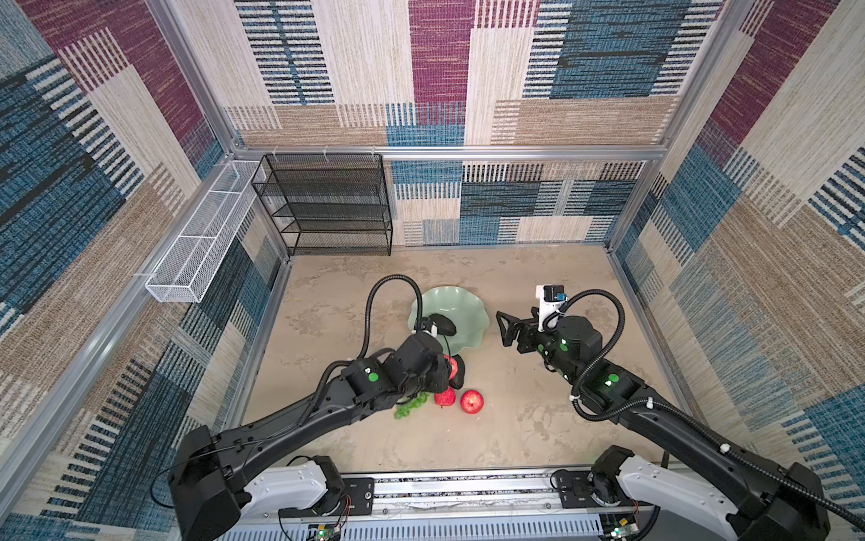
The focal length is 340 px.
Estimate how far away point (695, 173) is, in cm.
86.8
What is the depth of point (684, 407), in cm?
91.8
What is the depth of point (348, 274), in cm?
116.5
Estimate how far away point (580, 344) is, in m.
0.555
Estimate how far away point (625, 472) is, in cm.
62.9
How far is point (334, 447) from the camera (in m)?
0.816
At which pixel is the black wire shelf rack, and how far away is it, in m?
(322, 204), 1.130 m
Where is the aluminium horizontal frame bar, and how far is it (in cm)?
(510, 150), 96.8 cm
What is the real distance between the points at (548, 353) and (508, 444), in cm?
30.7
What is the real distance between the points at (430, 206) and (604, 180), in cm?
55.9
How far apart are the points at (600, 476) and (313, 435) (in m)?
0.548
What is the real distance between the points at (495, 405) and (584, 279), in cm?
54.1
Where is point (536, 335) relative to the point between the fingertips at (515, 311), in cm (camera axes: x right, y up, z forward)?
2.0, -3.9, -9.7
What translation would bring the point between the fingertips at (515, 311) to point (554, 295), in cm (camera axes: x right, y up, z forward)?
4.5, 4.1, -12.7
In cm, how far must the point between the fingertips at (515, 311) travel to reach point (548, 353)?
14.8
